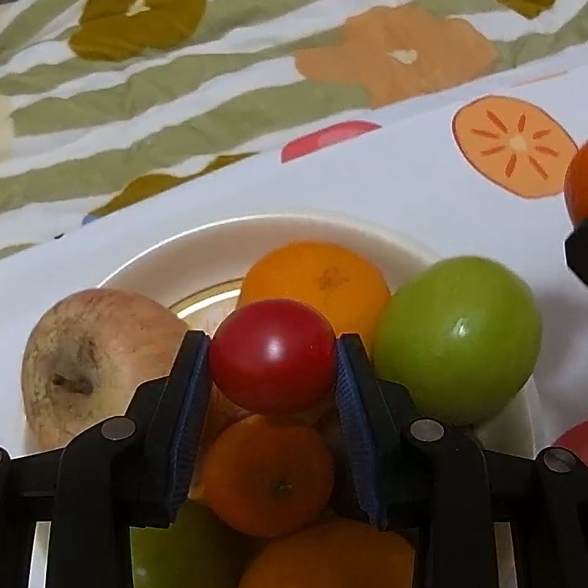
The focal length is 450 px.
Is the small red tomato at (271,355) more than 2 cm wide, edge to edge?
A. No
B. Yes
B.
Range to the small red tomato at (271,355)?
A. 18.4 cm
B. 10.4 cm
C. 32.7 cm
B.
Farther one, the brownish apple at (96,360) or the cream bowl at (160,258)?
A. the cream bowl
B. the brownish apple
A.
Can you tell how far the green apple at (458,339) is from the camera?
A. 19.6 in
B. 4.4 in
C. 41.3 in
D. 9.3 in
B.
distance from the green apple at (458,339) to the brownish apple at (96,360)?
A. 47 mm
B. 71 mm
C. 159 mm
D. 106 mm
D.
